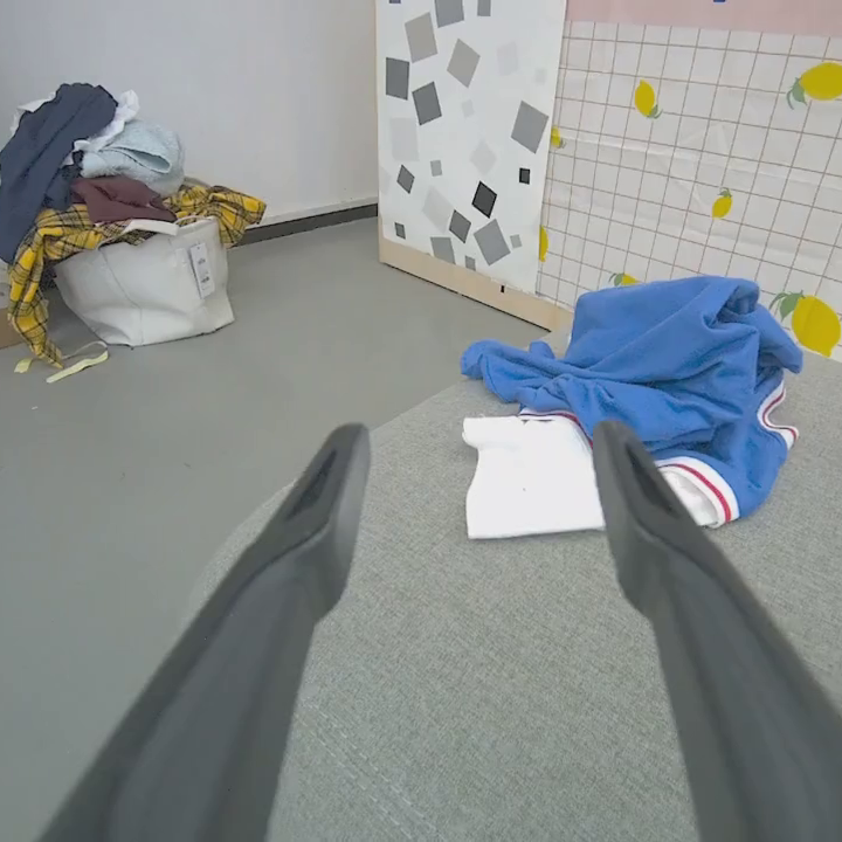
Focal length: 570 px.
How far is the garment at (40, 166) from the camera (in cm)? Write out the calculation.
Physical size: about 13.6 cm
Edge pixels: (3, 148), (70, 182)
Size in pixels = sqrt((70 - 3)^2 + (182 - 148)^2) = 75 px
Depth = focal length * physical size / size in pixels = 570 * 13.6 / 75 = 103.4 cm
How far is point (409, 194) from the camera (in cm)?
149.6
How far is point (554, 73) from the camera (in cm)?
109.4
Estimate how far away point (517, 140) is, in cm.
120.8
